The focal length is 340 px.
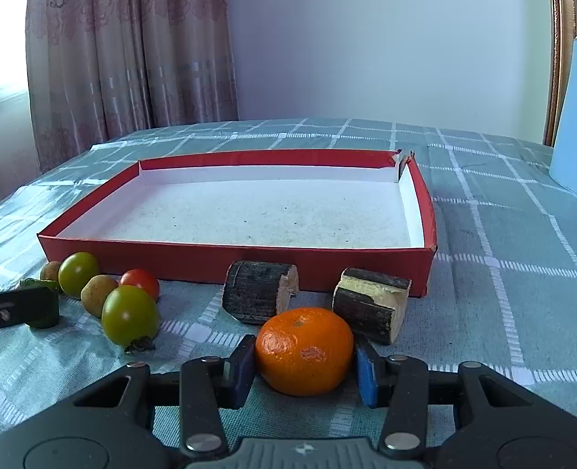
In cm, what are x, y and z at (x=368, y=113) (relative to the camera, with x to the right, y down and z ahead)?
(29.3, -45.5, 118.1)

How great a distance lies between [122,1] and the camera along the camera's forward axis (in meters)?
0.828

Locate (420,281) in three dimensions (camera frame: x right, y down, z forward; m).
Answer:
(0.081, 0.028, 0.194)

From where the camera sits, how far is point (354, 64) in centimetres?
111.5

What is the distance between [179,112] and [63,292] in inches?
43.81

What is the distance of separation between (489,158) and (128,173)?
0.516 metres

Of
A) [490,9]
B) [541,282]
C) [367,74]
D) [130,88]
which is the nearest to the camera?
[541,282]

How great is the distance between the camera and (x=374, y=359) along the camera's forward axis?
10.3 cm

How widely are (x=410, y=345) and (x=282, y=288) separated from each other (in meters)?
0.077

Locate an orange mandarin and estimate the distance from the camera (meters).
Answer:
(305, 349), 0.120 meters

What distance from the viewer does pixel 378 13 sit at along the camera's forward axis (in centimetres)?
97.3

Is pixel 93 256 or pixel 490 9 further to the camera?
pixel 490 9

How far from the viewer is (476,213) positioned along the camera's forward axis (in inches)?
11.62

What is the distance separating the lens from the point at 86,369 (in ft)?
0.529

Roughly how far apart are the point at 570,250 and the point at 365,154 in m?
0.236

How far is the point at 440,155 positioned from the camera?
45.5cm

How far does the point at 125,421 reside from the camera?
0.186ft

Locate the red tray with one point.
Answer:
(194, 256)

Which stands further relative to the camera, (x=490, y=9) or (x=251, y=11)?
(x=251, y=11)
